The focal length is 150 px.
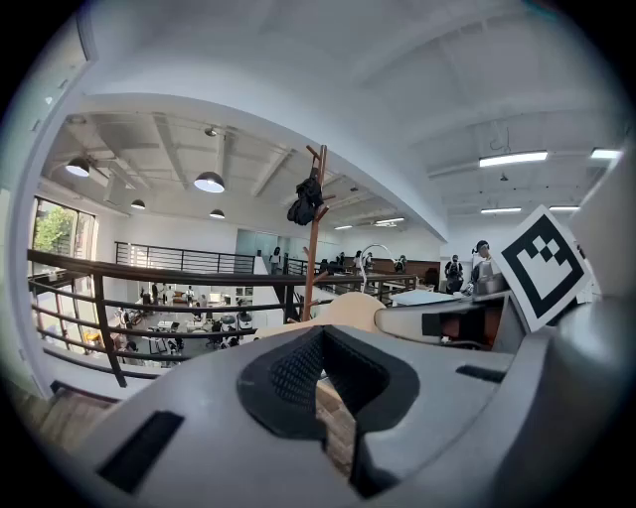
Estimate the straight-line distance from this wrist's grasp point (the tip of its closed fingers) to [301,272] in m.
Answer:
6.201

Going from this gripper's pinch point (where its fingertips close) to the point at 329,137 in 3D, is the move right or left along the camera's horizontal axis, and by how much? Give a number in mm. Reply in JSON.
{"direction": "right", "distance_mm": 92}

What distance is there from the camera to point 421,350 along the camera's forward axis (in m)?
0.061

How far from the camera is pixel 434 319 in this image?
0.099 m

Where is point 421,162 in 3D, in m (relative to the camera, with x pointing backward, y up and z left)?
(-2.814, 2.120, -2.392)

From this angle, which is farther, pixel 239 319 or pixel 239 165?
pixel 239 319

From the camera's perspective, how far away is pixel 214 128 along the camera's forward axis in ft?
5.655

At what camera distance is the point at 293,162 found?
3746 mm

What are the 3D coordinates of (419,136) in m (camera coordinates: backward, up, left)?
(-2.103, 2.197, -1.890)

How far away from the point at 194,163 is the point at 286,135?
4054mm

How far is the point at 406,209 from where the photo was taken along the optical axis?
2.529 m

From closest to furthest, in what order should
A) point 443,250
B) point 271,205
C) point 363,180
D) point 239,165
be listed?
point 363,180 < point 239,165 < point 443,250 < point 271,205

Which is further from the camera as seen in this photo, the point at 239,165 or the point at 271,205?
the point at 271,205

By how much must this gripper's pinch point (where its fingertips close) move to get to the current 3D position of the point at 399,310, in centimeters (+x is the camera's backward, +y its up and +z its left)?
(-3.2, -0.7, -7.6)

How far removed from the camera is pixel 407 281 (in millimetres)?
2877

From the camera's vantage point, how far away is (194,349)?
353.0 cm

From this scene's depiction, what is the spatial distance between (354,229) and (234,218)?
525.4 cm

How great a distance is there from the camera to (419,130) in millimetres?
1965

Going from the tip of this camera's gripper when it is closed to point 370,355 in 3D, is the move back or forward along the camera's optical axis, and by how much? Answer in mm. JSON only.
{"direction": "back", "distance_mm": 44}

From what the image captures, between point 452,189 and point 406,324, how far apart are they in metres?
5.342

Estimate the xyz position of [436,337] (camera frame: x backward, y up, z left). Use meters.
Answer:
(-0.095, -0.070, -0.096)

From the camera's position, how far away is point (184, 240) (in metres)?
4.504

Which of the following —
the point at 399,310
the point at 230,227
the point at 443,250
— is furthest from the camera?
the point at 230,227

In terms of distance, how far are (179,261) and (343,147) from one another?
650.8cm

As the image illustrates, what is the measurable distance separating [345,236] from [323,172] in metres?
6.421

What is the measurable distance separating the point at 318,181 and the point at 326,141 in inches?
38.04
